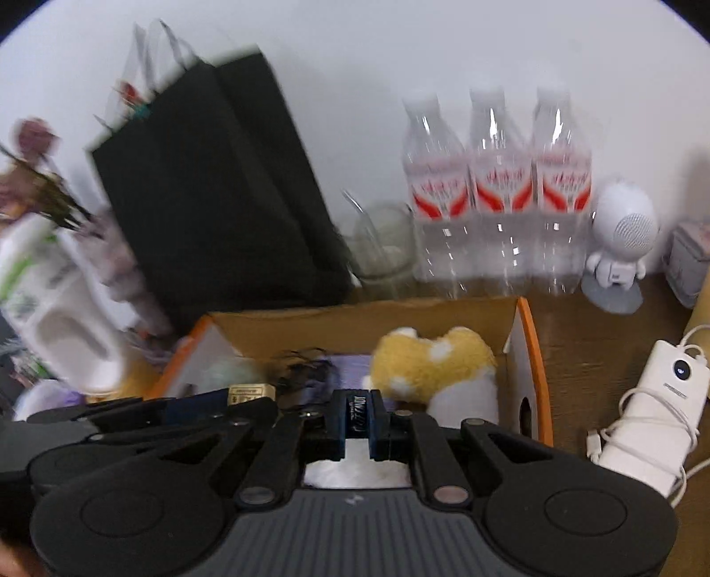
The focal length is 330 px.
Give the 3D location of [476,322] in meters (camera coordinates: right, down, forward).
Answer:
(0.103, 0.002, 0.269)

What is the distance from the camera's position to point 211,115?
0.710 ft

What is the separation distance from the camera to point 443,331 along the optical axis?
28.2cm

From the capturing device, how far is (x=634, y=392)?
0.180 metres

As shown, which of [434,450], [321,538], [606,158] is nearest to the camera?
[321,538]

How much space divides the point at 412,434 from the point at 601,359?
268mm

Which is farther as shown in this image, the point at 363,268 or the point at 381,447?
the point at 363,268

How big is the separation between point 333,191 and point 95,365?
1.152 feet

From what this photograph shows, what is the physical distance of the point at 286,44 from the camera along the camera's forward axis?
0.814 feet

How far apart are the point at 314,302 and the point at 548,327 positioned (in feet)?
0.817

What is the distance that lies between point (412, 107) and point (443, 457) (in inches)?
11.26

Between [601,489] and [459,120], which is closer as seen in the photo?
[601,489]

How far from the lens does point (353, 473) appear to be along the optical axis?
19.8 cm

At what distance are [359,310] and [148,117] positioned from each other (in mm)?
293

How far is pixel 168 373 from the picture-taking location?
29.3 centimetres

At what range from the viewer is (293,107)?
0.302 m

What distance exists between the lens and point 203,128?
0.747 feet

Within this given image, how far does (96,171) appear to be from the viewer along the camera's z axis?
0.291 m

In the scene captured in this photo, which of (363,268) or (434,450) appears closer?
(434,450)

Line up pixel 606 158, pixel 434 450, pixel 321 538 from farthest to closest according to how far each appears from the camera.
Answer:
pixel 606 158, pixel 434 450, pixel 321 538

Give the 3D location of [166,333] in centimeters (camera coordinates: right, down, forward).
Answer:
(-32.0, 2.4, 49.3)

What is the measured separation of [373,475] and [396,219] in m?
0.273

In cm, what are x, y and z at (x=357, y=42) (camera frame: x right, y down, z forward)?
(0.1, -27.0, 23.7)
